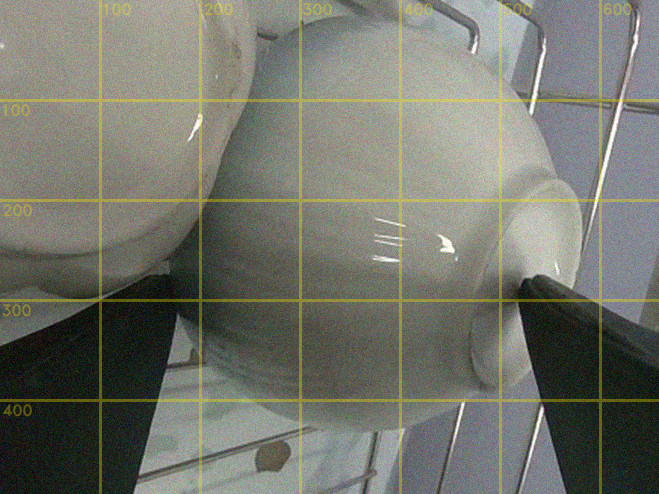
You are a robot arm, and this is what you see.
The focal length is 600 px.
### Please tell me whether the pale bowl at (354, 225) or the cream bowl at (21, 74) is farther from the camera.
the pale bowl

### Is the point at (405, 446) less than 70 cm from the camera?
yes

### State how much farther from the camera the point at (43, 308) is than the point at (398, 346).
3 cm

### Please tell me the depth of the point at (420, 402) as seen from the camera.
13 cm

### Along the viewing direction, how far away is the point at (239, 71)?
10 cm

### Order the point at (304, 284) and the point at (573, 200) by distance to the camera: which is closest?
the point at (304, 284)

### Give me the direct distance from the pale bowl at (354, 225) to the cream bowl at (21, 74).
6 cm

